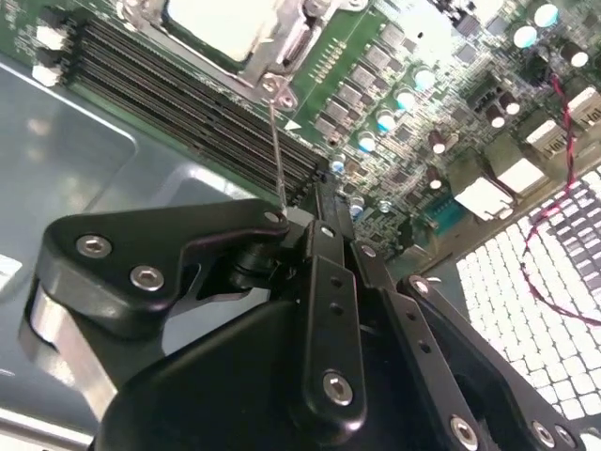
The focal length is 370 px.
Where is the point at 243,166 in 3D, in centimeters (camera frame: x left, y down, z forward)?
(3.3, -3.4, 22.2)

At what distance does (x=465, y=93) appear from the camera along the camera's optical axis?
17.9 centimetres

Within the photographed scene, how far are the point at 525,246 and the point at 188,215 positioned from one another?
14.8 cm

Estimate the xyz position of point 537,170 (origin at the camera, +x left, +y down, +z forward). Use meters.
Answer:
(-0.110, -0.024, 0.169)

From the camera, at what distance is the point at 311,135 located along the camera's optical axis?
20.4 centimetres

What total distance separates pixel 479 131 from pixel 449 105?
0.073 ft

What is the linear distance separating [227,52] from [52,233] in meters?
0.133

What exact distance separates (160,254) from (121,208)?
120 millimetres

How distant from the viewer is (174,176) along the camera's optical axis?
0.212 meters

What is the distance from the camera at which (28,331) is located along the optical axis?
7.6 centimetres

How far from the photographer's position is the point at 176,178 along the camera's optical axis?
21.2 cm

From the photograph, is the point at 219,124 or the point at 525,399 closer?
the point at 525,399

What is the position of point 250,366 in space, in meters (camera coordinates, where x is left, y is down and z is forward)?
(0.009, 0.026, 0.068)

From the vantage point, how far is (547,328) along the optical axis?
14.1 cm

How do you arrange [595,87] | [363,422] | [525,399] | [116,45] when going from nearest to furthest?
[363,422] < [525,399] < [595,87] < [116,45]

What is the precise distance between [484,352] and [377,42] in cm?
13.6

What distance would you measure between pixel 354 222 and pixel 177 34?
0.473ft

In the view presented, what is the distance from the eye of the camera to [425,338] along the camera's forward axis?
0.281ft

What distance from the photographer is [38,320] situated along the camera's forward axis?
0.072 meters

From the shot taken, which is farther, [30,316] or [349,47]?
[349,47]

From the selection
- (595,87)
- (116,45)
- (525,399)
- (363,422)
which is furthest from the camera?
(116,45)

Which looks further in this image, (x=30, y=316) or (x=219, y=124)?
(x=219, y=124)

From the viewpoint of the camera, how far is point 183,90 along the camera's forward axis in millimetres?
195
